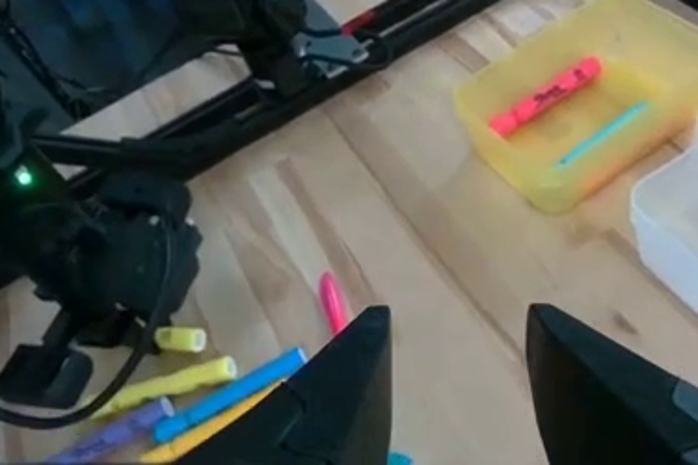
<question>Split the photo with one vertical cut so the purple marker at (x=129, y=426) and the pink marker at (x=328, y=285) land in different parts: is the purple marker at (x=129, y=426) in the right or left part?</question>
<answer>left</answer>
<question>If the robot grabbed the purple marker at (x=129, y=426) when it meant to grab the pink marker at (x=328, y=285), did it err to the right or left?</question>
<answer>left</answer>
